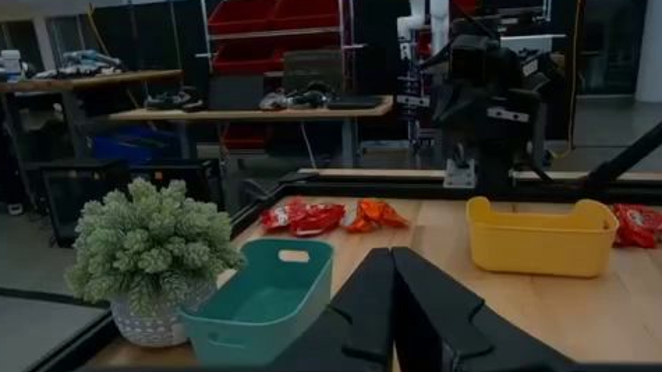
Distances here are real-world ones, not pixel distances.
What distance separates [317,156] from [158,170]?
106.2cm

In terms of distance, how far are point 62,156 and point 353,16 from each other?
2579 millimetres

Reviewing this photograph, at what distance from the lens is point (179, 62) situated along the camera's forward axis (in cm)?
421.2

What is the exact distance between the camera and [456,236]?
0.602m

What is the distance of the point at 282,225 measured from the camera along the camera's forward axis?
65.8cm

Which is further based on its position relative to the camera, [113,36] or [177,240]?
[113,36]

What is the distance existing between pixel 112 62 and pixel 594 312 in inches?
168.39

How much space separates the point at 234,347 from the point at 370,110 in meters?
2.186

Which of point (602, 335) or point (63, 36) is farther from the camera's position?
point (63, 36)

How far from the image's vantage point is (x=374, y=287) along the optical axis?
8.2 centimetres

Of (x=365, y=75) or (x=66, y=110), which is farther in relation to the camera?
(x=365, y=75)

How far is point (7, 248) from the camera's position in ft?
9.486

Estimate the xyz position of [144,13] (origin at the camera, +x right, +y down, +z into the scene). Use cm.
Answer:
(-173.6, -160.8, 424.8)

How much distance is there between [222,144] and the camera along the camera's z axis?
3935mm

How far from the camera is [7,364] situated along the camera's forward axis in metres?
1.759

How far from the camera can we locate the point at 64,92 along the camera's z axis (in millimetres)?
3294

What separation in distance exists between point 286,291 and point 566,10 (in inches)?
172.51

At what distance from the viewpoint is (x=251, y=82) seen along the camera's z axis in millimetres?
2776

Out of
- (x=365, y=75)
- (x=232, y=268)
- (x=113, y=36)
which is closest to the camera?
(x=232, y=268)

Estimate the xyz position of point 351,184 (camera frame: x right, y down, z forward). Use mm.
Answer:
(38, -2, 809)

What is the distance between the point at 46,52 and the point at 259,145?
264.1cm

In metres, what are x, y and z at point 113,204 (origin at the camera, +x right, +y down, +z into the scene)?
(-0.182, 0.015, 0.382)

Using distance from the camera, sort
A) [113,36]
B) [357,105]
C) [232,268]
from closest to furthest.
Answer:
[232,268]
[357,105]
[113,36]
